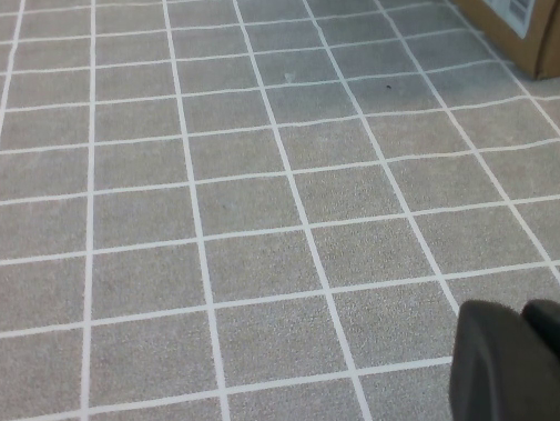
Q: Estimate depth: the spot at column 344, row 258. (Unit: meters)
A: 0.297 meters
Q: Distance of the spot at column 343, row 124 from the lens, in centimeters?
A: 36.9 centimeters
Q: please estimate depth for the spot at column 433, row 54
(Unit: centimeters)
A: 42.3 centimeters
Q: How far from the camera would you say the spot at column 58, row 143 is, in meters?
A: 0.352 meters
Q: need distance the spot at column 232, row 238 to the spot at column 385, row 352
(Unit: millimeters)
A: 86 millimeters
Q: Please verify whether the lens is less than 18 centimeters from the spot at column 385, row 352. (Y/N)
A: N
